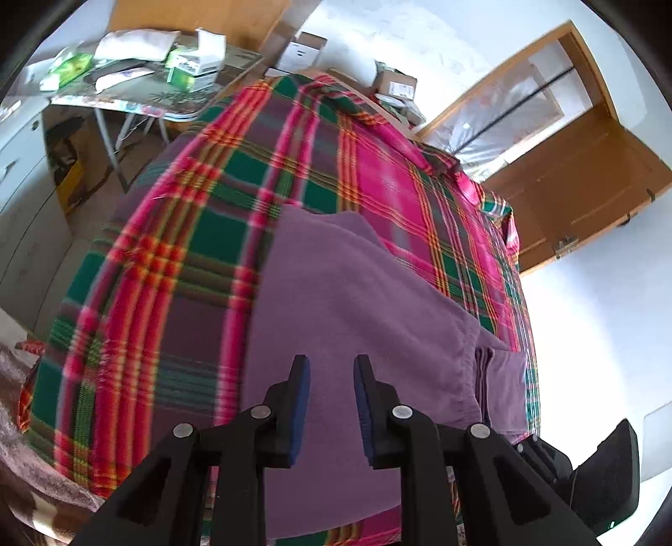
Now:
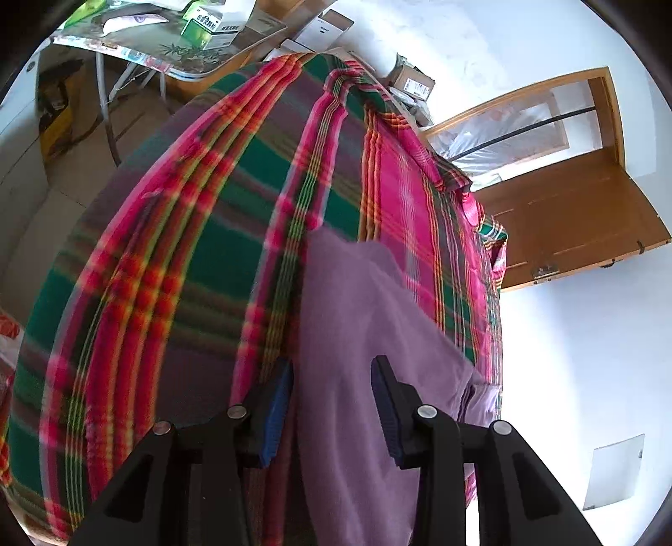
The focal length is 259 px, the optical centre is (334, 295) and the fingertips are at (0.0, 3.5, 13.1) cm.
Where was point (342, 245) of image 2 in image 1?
[310, 217]
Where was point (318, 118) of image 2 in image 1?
[291, 128]
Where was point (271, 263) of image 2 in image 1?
[256, 237]
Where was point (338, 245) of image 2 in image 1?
[307, 217]
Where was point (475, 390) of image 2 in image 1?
[494, 353]
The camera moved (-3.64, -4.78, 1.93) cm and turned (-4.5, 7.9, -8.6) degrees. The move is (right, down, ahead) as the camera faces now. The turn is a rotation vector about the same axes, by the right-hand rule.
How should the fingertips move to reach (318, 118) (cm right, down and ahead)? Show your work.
Same point in image 1: (291, 128)
Lens distortion: significant, but it mostly cancels in the depth
Corrected for the turn = (291, 128) rotated by (4.5, -7.9, 8.6) degrees = (279, 85)
Parallax in x = 279 - 318 = -39 px
Pixels from centre = 279 - 334 = -55 px
Depth = (focal length * move right - pixels from centre * move ahead) / parallax = (259 * (-3.64) - (-55) * 1.93) / (-39) = (-942.76 - (-106.15)) / (-39) = -836.61 / (-39) = 21.5 cm
Right of the camera: about -1.6 cm
Down from the camera: about -17.8 cm
From the fingertips = (right, down, depth) - fingertips = (-1.6, -17.8, 21.5) - (0.0, 3.5, 13.1) = (-1.6, -21.3, 8.4) cm
Would closing now pinch that exact spot? no
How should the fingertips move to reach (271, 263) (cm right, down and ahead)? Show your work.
Same point in image 1: (256, 237)
Lens distortion: small
Corrected for the turn = (256, 237) rotated by (4.5, -7.9, 8.6) degrees = (225, 197)
Parallax in y = 197 - 263 = -66 px
Pixels from centre = 197 - 295 = -98 px
Depth = (focal length * move down - pixels from centre * move ahead) / parallax = (259 * (-4.78) - (-98) * 1.93) / (-66) = (-1238.02 - (-189.14)) / (-66) = -1048.88 / (-66) = 15.9 cm
Right of the camera = (x - centre x) * depth / focal length = (271 - 334) * 15.9 / 259 = -3.9 cm
Down from the camera = (y - centre y) * depth / focal length = (263 - 295) * 15.9 / 259 = -2.0 cm
From the fingertips = (right, down, depth) - fingertips = (-3.9, -2.0, 15.9) - (0.0, 3.5, 13.1) = (-3.9, -5.5, 2.8) cm
Would closing now pinch that exact spot? no
